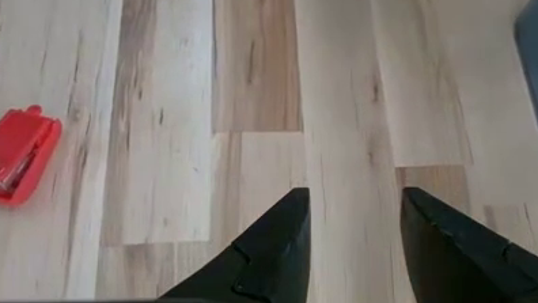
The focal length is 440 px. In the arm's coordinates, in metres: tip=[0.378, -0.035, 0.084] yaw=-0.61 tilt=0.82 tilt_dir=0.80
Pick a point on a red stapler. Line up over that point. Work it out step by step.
Red stapler: at (8, 156)
Where the gripper would land: (308, 261)
Offset right in the picture ≈ -0.117 m
Offset up in the picture ≈ 0.030 m
Picture right, in the arm's axes = (cos(yaw), sin(yaw)) = (cos(-0.61), sin(-0.61)) = (0.820, -0.573)
Picture up, in the arm's axes = (-sin(yaw), cos(yaw)) = (0.573, 0.820)
Move = offset right · picture right + offset up · picture up = -0.117 · (0.820, -0.573) + 0.030 · (0.573, 0.820) = (-0.079, 0.092) m
Goal = tip + move = (0.378, -0.035) + (-0.079, 0.092) = (0.299, 0.057) m
Distance to move = √((-0.079)² + 0.092²) = 0.121 m
Lined up before moving (within 0.02 m)? 0.121 ≥ 0.02, so no
